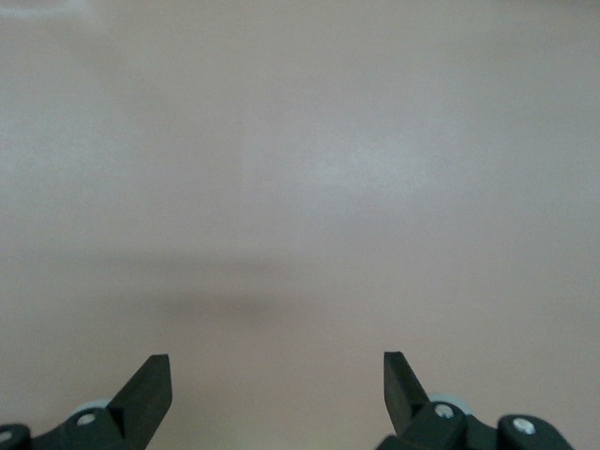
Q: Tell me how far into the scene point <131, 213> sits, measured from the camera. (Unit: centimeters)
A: I'd say 65.6 centimeters.
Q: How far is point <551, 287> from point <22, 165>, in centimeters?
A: My estimate is 99.2 centimeters.
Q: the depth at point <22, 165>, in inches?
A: Point <22, 165> sits about 25.6 inches away.
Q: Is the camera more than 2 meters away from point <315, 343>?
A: No.
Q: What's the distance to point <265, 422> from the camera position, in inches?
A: Roughly 26.8 inches from the viewpoint.
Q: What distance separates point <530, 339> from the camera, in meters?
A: The camera is 0.669 meters from point <530, 339>.
